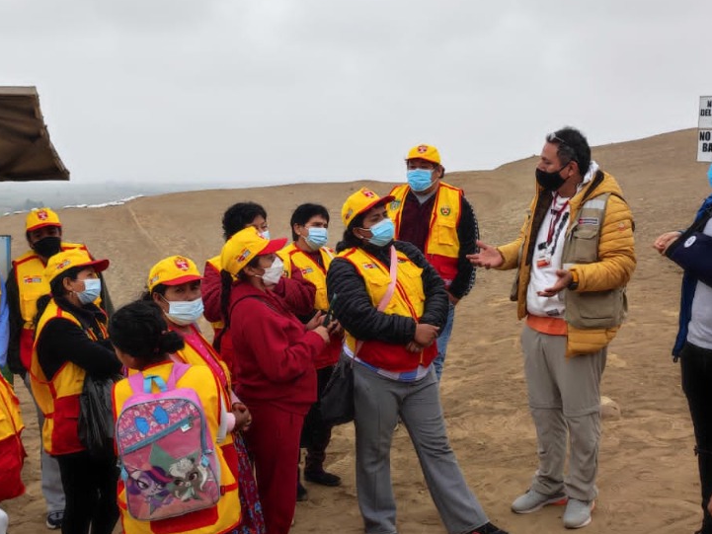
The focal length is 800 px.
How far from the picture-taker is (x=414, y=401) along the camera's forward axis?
185 inches

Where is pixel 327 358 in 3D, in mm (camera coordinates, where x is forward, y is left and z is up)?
(5294, 195, -607)

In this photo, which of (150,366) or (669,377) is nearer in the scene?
(150,366)

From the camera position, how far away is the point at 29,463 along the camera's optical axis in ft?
22.6

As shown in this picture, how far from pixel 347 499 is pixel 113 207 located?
1997 cm

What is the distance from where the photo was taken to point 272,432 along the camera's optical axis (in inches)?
163

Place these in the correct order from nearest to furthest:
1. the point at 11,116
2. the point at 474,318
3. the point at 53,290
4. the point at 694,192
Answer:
the point at 53,290 < the point at 11,116 < the point at 474,318 < the point at 694,192

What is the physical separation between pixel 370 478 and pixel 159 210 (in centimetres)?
1985

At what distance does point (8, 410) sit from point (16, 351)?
2.03m

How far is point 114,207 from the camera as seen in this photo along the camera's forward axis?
78.5ft

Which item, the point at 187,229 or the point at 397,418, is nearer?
the point at 397,418

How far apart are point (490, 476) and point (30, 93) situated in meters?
4.34

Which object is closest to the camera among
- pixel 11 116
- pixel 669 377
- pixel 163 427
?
pixel 163 427

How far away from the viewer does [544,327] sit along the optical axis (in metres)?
4.95

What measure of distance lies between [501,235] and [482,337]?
7.59 meters

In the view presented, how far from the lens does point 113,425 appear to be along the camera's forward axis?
12.9 ft

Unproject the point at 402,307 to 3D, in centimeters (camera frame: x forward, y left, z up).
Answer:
(457, -26, -23)

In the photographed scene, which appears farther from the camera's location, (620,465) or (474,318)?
(474,318)

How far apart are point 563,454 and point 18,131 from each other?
4.63 metres

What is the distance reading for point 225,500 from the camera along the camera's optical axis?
322cm

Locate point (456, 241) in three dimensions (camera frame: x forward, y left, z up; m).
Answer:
(6.33, -0.78, 0.20)

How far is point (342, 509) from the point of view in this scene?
18.2 feet

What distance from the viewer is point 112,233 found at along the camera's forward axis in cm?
2054
